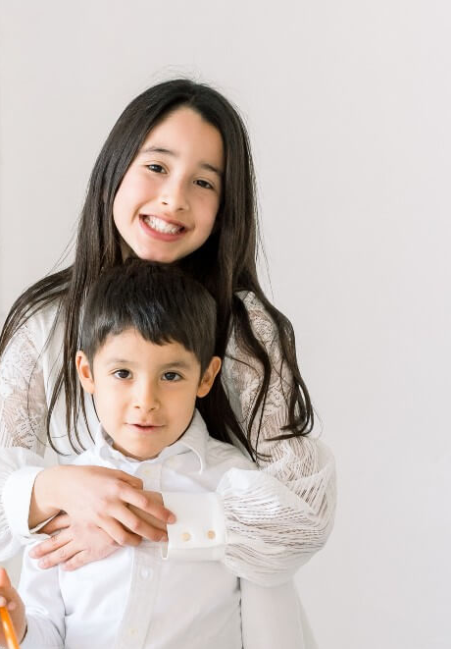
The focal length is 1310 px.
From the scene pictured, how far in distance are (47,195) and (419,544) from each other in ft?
3.65

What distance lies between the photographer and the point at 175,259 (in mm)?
1647

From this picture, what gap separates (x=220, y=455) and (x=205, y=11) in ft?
4.18

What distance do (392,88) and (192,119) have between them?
2.73 ft

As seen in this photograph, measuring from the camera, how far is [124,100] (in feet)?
9.00

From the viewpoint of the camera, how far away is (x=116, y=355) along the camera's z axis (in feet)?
4.69

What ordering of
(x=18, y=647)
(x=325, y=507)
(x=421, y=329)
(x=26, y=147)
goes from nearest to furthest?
1. (x=18, y=647)
2. (x=325, y=507)
3. (x=421, y=329)
4. (x=26, y=147)

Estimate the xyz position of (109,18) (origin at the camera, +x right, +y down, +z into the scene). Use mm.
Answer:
(-243, -637, 2768)

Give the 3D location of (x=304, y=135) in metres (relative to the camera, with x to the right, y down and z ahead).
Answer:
(0.15, -0.35, 2.49)

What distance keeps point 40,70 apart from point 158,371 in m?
1.58

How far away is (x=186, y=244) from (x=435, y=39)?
89 cm

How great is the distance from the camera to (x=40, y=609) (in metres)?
1.48

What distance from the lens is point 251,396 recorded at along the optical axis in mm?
1622

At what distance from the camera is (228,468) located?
156 cm

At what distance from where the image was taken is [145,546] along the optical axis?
145 cm

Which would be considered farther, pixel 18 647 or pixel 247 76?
pixel 247 76

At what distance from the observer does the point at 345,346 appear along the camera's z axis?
8.11 ft

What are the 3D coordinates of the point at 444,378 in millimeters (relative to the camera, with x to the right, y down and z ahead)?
(389, 97, 2348)

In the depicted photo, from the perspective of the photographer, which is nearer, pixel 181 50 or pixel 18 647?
pixel 18 647

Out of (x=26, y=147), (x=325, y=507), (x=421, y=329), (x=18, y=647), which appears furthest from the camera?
(x=26, y=147)

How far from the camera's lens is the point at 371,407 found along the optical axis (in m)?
2.45

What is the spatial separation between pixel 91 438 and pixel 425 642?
3.48 feet
